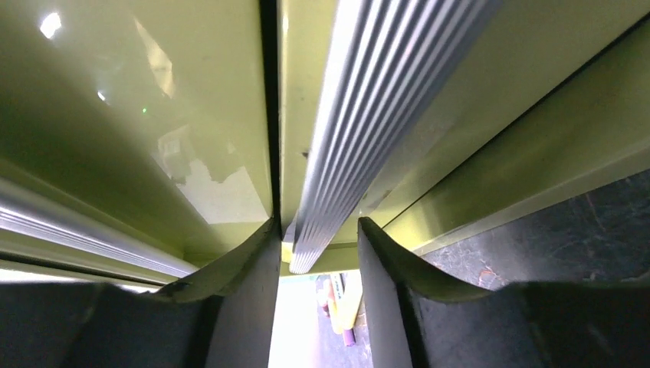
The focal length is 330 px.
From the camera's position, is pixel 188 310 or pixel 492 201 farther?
pixel 492 201

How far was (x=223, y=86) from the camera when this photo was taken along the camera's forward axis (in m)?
0.070

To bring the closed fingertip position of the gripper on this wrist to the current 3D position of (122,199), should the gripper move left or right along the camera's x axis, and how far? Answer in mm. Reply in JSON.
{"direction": "left", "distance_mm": 69}

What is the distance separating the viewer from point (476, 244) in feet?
0.449

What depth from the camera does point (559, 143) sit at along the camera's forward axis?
84 millimetres

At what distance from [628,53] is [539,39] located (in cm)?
2.3

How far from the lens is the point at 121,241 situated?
120 millimetres

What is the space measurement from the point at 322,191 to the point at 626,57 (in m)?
0.074

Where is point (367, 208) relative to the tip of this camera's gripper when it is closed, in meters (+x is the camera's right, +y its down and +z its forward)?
(0.022, -0.006, 0.002)

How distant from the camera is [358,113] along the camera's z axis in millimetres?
62

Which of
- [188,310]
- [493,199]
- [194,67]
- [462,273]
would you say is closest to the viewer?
[188,310]

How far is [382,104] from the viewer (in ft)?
0.197

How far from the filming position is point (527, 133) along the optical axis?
92 millimetres

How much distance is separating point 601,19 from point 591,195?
0.045 m

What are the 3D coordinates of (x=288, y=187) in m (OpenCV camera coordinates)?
(-0.011, 0.001, 0.102)

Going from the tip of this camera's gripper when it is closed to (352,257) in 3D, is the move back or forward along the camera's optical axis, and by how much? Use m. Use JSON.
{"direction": "forward", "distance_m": 0.080}

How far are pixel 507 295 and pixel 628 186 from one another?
0.068 m

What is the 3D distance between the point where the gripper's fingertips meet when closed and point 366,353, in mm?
246

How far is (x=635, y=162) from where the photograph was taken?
7.2 centimetres

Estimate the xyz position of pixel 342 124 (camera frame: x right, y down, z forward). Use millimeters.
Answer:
(4, -12, 66)

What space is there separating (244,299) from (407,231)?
113 millimetres

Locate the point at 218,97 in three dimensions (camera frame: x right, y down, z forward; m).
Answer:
(-0.023, -0.019, 0.073)

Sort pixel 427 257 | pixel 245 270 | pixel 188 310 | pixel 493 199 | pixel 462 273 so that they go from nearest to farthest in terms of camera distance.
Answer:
1. pixel 188 310
2. pixel 245 270
3. pixel 493 199
4. pixel 462 273
5. pixel 427 257

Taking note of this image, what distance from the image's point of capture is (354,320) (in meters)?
0.369

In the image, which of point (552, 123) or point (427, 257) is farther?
point (427, 257)

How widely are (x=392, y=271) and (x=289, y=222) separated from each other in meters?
0.058

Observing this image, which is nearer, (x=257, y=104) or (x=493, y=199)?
(x=257, y=104)
